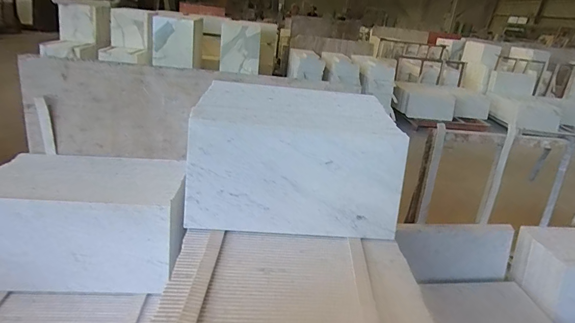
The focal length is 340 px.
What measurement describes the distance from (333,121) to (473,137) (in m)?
0.779

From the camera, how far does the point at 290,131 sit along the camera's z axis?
3.154 feet

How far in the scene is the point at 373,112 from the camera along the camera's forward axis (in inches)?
43.65

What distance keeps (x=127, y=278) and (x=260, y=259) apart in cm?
52.2

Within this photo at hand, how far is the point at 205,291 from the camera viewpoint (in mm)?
763

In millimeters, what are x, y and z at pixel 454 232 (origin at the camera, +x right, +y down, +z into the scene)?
(790, 335, 1608)

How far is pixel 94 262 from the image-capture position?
1.082 m

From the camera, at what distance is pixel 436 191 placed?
2088mm

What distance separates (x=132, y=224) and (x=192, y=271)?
0.367 m

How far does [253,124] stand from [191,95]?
1.318 ft

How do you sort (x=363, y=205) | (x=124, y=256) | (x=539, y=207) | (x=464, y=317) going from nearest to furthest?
1. (x=363, y=205)
2. (x=124, y=256)
3. (x=464, y=317)
4. (x=539, y=207)

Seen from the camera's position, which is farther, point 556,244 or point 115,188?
point 556,244

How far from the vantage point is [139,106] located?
119.0 cm

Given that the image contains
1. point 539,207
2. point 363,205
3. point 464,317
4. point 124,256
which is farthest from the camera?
point 539,207

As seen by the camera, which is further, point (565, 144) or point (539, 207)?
point (539, 207)

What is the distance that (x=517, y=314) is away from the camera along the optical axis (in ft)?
4.638

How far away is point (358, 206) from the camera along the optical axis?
0.972m

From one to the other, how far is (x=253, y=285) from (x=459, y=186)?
163.5cm

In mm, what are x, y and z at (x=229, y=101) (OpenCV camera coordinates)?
(-165, -171, 974)

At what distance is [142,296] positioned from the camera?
43.52 inches

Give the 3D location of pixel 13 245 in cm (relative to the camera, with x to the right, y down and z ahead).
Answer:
(-82.1, 25.3, 102.1)

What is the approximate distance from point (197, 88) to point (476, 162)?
5.162 feet

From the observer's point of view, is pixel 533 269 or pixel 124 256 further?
pixel 533 269
